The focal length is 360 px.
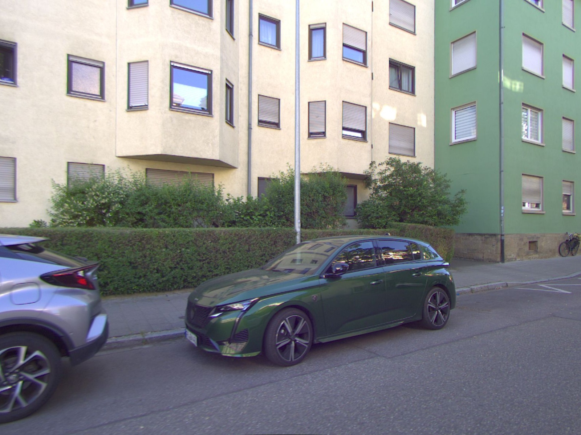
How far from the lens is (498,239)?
14.5m

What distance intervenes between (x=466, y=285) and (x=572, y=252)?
497 inches

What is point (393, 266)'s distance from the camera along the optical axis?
5200mm

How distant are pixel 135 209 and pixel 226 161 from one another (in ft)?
11.2

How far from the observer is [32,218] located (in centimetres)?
886

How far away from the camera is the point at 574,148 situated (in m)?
18.4

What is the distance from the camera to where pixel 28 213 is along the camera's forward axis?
28.9 ft

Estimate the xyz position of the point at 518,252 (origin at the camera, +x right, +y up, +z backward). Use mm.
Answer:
(9806, -1429, -15421)

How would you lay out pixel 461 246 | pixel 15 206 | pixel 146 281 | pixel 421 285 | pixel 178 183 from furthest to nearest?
pixel 461 246
pixel 178 183
pixel 15 206
pixel 146 281
pixel 421 285

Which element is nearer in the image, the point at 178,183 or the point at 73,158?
the point at 73,158

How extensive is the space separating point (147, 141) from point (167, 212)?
2.06 metres

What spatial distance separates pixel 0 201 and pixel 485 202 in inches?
641

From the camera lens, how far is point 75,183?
8.54m

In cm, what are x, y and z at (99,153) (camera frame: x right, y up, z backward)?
(-517, 167, -965)

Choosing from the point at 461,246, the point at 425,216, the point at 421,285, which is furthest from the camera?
the point at 461,246

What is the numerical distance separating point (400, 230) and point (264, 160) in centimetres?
505

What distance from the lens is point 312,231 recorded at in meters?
9.47

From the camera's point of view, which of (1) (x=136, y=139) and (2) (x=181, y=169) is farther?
(2) (x=181, y=169)

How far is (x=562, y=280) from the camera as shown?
11.0 m

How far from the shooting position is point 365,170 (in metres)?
13.3

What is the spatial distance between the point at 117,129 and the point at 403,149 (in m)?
11.7

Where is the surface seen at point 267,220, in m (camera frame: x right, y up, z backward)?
(-0.66, -0.09, -10.07)

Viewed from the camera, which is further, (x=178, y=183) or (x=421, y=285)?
(x=178, y=183)
